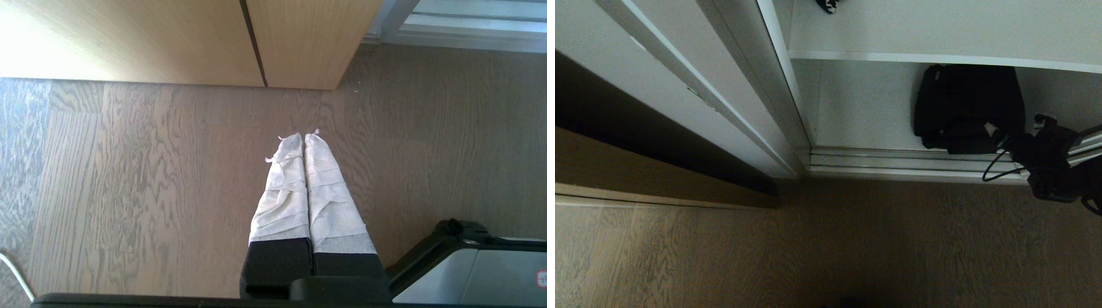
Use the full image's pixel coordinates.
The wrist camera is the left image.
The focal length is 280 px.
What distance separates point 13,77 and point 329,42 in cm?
75.6

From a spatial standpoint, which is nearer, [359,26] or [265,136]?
[359,26]

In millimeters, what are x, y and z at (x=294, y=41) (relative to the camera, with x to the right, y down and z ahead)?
(29, -172, 415)

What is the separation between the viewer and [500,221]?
0.595 m

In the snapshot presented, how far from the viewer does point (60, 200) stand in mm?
643

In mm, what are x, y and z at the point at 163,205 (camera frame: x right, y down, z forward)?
(-252, 110, 630)

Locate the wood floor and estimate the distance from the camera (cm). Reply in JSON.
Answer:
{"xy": [129, 171], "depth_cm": 63.7}

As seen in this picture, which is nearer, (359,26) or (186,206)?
(359,26)

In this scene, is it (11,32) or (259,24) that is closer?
(259,24)

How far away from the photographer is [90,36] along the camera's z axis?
1.389ft

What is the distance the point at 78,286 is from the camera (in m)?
0.632

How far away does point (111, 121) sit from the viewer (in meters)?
0.645

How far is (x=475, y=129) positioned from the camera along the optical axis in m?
0.611

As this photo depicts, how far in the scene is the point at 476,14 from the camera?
55.2 cm

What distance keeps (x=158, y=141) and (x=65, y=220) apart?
0.947 feet

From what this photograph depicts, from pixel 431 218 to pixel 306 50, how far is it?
45.2cm

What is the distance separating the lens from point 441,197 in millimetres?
606

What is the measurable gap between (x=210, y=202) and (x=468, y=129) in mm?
599
